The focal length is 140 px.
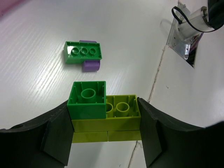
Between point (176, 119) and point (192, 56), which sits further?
point (192, 56)

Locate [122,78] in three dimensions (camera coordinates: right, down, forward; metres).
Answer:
(0.022, -0.013, 0.311)

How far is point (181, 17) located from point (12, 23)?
0.448 metres

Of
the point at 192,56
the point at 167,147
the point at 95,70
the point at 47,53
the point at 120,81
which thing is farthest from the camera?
the point at 192,56

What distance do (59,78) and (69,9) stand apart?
14.8 cm

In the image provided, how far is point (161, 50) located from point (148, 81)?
0.109 meters

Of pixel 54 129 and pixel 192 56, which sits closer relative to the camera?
pixel 54 129

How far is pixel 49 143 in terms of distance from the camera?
83 millimetres

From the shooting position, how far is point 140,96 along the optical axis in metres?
0.324

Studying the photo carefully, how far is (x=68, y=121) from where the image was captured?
0.118 metres

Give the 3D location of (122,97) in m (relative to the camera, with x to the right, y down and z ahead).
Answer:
(0.009, 0.014, 0.144)

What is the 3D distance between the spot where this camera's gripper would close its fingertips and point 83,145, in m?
0.141

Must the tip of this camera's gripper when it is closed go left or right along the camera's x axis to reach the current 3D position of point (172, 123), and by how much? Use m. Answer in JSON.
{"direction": "right", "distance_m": 0.041}

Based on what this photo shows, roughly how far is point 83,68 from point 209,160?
0.806 feet

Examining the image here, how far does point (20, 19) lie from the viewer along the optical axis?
0.772 feet

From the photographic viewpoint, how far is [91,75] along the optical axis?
27.7 centimetres

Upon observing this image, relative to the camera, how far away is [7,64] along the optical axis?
215mm

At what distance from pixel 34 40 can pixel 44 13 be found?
5.9 cm

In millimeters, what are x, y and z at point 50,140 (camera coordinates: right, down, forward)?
(-38, 35, 83)

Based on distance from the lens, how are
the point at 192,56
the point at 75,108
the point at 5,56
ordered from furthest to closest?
the point at 192,56, the point at 5,56, the point at 75,108

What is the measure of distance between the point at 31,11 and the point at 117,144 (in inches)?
11.76

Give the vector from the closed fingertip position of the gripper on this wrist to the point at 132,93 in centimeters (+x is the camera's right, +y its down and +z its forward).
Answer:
(5.1, 0.2, 16.7)

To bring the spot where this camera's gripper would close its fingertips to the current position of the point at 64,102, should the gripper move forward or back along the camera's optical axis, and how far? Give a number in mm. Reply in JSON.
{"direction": "back", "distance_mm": 20}

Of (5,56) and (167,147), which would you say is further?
(5,56)

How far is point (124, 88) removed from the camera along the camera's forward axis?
308mm

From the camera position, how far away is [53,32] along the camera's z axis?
0.258 m

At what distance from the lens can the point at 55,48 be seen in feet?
0.832
